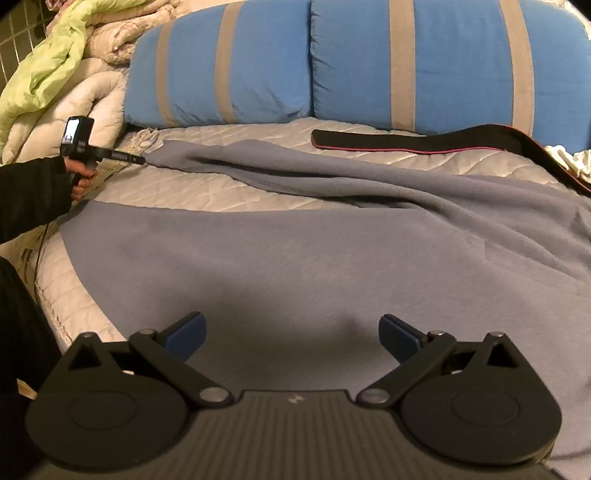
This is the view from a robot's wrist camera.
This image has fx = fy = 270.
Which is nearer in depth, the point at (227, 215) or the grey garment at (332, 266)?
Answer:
The grey garment at (332, 266).
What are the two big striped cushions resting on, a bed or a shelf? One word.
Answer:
Bed
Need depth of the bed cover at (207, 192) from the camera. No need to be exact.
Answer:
~370 millimeters.
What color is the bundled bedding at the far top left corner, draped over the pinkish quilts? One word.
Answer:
Green
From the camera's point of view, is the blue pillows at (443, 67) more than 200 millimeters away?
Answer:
Yes.
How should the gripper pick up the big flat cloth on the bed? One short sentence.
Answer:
Pinch a loose edge or fold of the cloth and lift it slowly so it doesn't drag the quilted cover along.
